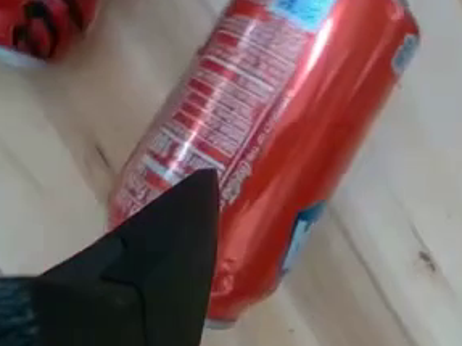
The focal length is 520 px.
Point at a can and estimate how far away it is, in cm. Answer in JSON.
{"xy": [274, 103], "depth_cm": 14.8}
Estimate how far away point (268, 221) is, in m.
0.15
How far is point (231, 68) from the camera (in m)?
0.15
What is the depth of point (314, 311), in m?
0.21
